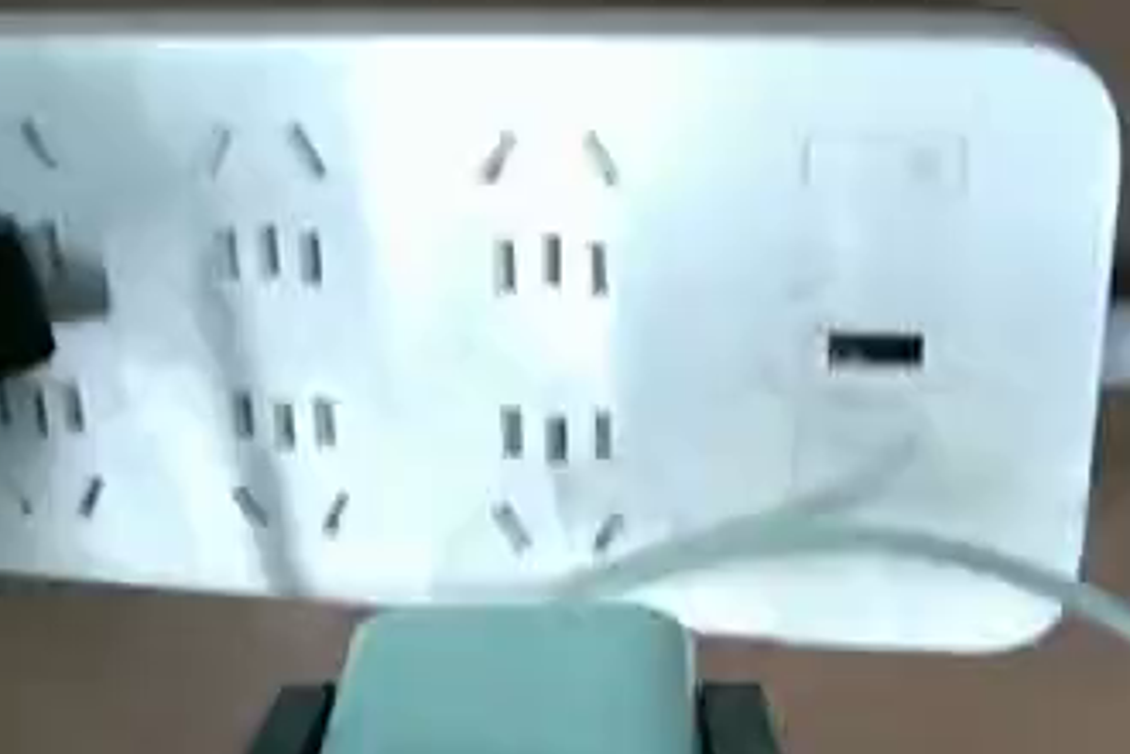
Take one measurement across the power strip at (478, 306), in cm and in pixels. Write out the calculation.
Physical span ≈ 14.7 cm
Opposite edges: (58, 310), (1105, 301)
Span in pixels = √((1105 − 58)² + (310 − 301)²) = 1047 px
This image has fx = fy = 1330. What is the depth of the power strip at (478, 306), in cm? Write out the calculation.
Distance from the camera = focal length × physical span ÷ span in pixels = 1330 × 14.7 ÷ 1047 = 18.7 cm
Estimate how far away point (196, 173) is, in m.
0.186
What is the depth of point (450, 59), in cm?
17.5
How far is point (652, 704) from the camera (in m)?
0.143
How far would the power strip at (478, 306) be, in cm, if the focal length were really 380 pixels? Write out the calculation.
Distance from the camera = focal length × physical span ÷ span in pixels = 380 × 14.7 ÷ 1047 = 5.3 cm
